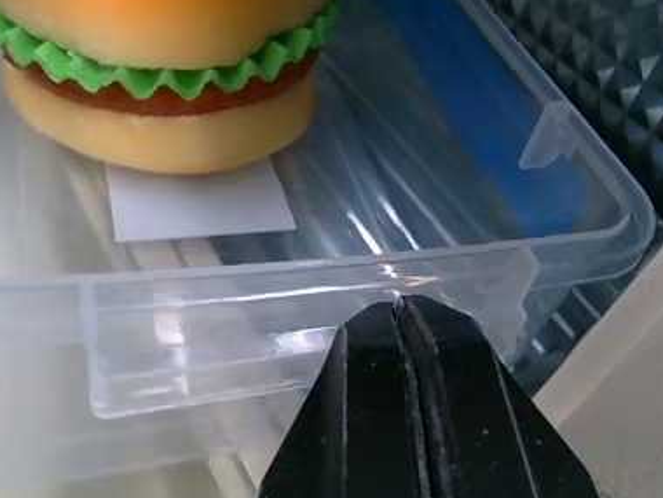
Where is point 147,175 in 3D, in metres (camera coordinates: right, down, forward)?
(-0.055, -0.022, 0.209)

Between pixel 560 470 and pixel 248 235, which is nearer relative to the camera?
pixel 560 470

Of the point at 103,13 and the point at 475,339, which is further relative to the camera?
the point at 103,13

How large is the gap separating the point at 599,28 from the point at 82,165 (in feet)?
0.62

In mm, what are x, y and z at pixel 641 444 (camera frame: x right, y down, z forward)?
(46, 29, 98)

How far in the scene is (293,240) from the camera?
0.22 metres

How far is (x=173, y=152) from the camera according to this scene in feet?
0.64

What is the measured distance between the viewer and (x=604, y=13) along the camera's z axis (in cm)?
25.1

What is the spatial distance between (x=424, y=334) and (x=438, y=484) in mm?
24

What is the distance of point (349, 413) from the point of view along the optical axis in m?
0.07

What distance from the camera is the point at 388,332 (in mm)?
88

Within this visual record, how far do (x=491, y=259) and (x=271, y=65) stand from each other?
0.09 metres

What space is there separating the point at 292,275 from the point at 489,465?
0.07 metres

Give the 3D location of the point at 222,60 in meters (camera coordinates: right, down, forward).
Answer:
(-0.028, -0.048, 0.179)

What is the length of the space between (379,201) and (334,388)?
0.16 m

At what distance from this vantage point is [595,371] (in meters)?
0.10

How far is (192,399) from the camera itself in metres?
0.13

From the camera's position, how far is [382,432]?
0.07 metres

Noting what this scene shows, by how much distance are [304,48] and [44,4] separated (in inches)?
2.61

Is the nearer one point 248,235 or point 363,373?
point 363,373

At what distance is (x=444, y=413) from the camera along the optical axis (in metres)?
0.07
